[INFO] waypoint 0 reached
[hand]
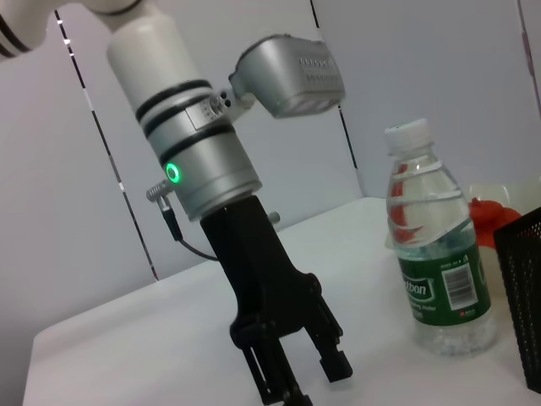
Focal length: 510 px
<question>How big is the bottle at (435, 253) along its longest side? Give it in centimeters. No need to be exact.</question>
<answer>Around 18 centimetres.</answer>
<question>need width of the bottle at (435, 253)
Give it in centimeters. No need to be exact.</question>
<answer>Around 6 centimetres.</answer>
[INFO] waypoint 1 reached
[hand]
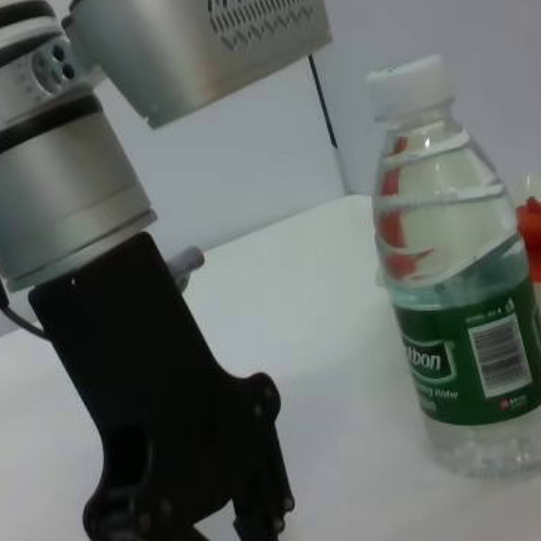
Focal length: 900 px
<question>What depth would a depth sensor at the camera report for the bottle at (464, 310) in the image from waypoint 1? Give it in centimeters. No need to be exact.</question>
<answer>Around 36 centimetres.</answer>
